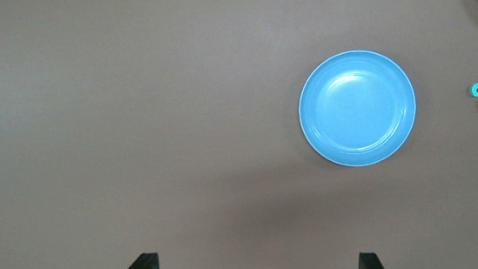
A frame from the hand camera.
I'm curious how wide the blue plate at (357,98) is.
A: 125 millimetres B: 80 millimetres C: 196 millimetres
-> C
